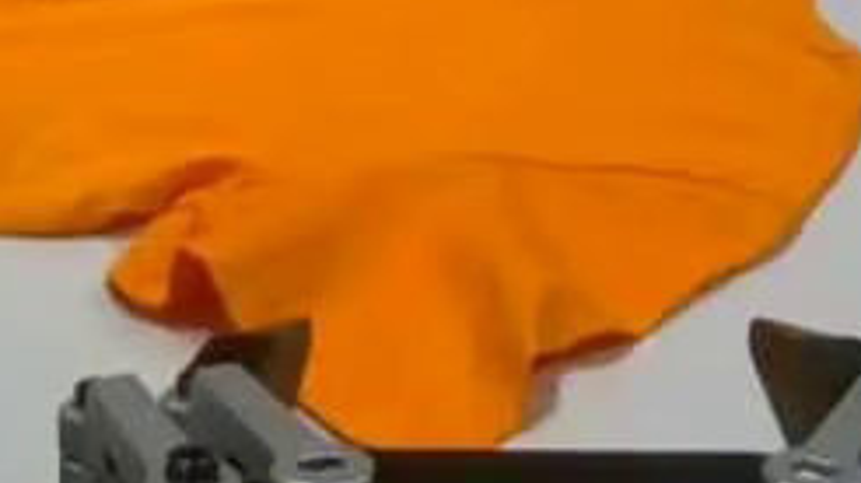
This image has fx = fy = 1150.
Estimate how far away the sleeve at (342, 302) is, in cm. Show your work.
Actual size ≈ 15.8 cm
Edges: (131, 302), (680, 302)
Apparent size = 680 - 131 = 549 px
Depth = focal length × actual size / apparent size = 1150 × 15.8 / 549 = 33.1 cm
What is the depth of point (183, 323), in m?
0.327
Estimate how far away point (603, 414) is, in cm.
29.0
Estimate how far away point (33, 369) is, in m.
0.311
